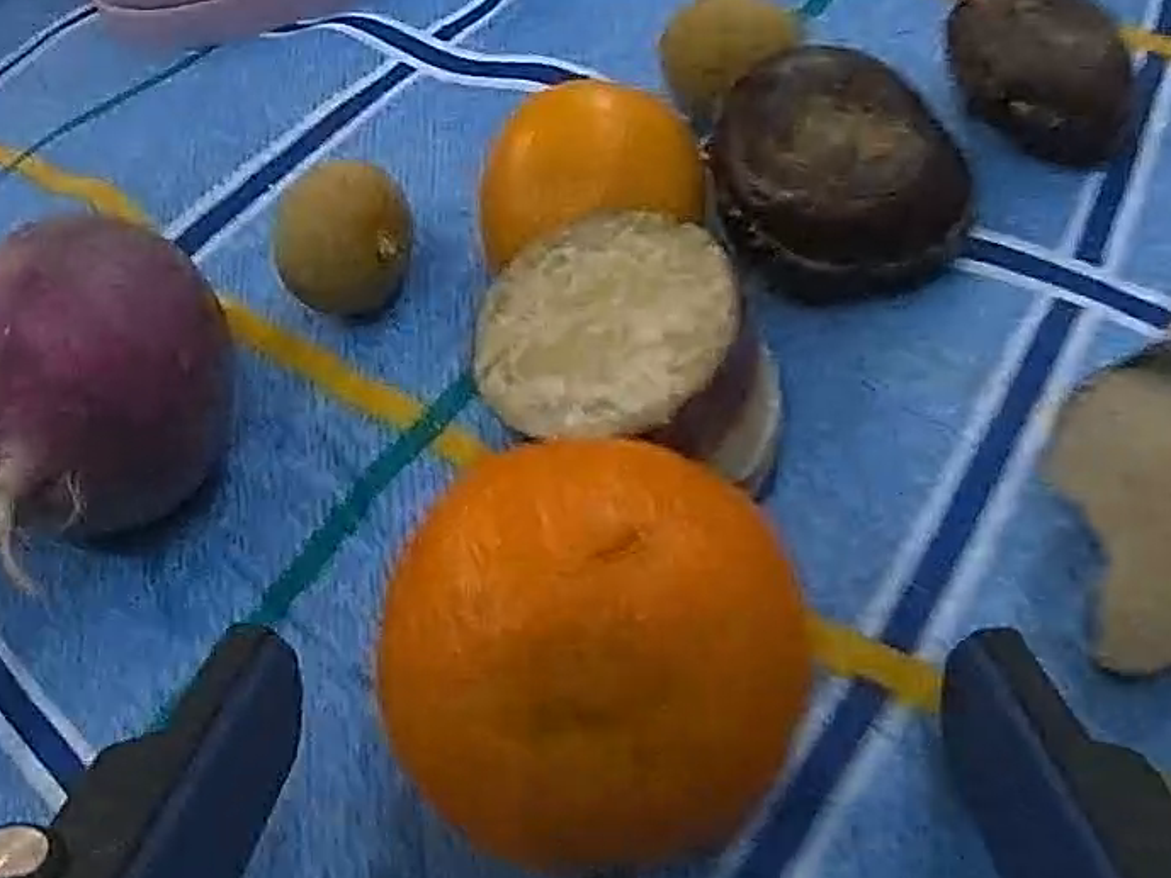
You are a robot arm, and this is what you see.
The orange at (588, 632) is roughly 1.7 inches across.
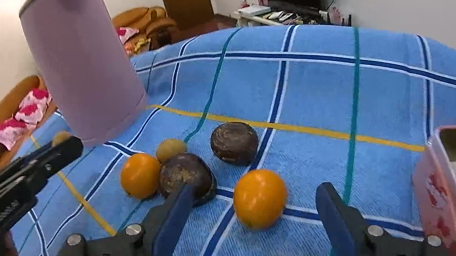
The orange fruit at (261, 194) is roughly 1.3 inches across.
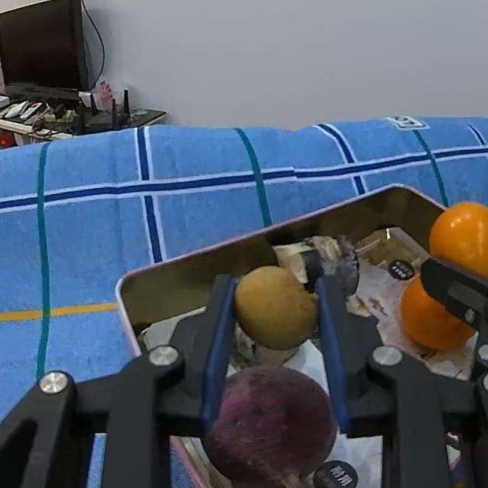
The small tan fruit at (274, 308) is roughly 1.1 inches across.
